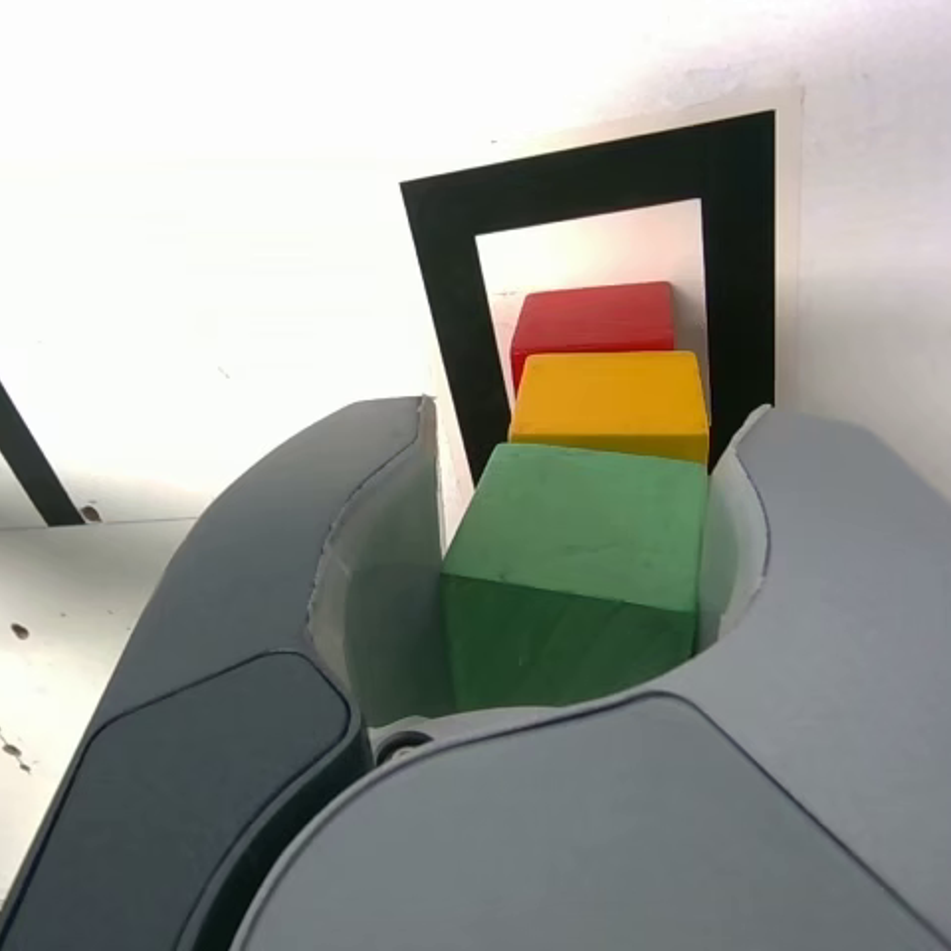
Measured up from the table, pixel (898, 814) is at 0.181 m.
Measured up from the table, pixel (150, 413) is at 0.000 m.
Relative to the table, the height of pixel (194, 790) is 0.184 m.
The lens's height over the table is 0.217 m.
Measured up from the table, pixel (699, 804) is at 0.182 m.
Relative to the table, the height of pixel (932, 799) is 0.179 m.
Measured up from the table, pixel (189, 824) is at 0.187 m.
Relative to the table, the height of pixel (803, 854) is 0.185 m.
